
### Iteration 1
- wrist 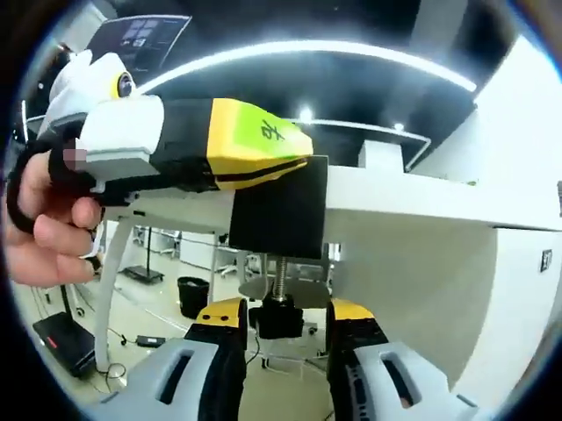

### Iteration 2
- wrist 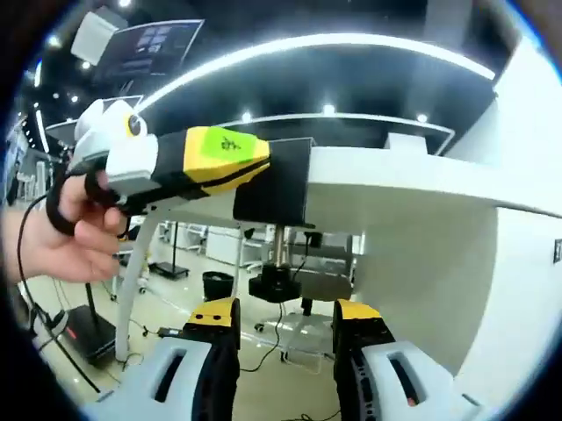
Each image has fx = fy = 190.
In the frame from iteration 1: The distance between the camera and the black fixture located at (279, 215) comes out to 3.6 inches.
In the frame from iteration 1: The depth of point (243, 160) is 2.5 inches.
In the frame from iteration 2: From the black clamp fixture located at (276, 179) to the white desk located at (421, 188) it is 3.4 inches.
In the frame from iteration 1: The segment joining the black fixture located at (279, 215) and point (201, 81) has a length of 128.1 inches.
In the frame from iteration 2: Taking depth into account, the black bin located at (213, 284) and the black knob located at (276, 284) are 51.8 inches apart.
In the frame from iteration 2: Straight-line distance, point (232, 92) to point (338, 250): 119.1 inches.
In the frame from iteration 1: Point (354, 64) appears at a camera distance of 66.8 inches.
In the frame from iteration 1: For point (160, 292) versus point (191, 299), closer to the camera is point (191, 299).
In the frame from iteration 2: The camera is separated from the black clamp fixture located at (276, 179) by 4.3 inches.
